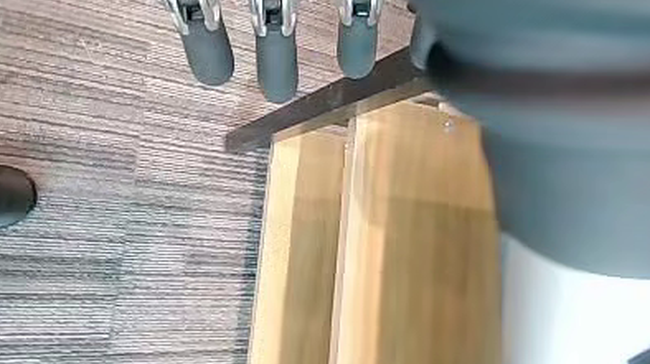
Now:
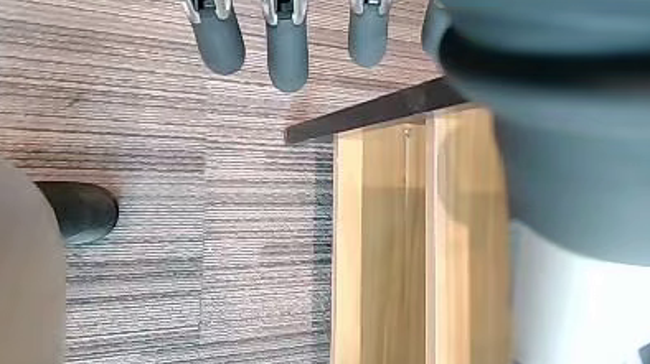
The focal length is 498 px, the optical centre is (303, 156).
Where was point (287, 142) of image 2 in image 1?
[227, 149]
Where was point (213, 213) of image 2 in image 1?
[139, 214]
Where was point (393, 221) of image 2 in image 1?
[323, 235]
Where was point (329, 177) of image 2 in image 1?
[265, 186]
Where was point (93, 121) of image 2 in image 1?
[18, 105]
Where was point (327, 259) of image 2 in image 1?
[255, 272]
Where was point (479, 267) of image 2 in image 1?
[386, 272]
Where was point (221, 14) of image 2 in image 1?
moved
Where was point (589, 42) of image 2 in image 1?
on the gripper
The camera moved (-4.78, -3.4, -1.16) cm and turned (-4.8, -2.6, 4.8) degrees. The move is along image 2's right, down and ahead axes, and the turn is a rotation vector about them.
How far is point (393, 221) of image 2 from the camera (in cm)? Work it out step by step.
Same point in image 1: (323, 235)
Lens distortion: small
Without the rotation = (323, 235) rotated by (4.8, 2.6, -4.8) degrees = (350, 190)
Shift in x = 350 - 393 = -43 px
Pixels from centre = 350 - 303 = 47 px
Depth = (focal length * move right - pixels from centre * move ahead) / shift = (498 * (-4.78) - 47 * (-1.16)) / (-43) = (-2380.44 - (-54.52)) / (-43) = -2325.92 / (-43) = 54.1 cm
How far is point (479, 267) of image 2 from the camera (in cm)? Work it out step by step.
Same point in image 1: (386, 272)
Lens distortion: small
Without the rotation = (386, 272) rotated by (4.8, 2.6, -4.8) degrees = (416, 221)
Shift in x = 416 - 479 = -63 px
Pixels from centre = 416 - 303 = 113 px
Depth = (focal length * move right - pixels from centre * move ahead) / shift = (498 * (-4.78) - 113 * (-1.16)) / (-63) = (-2380.44 - (-131.08)) / (-63) = -2249.36 / (-63) = 35.7 cm
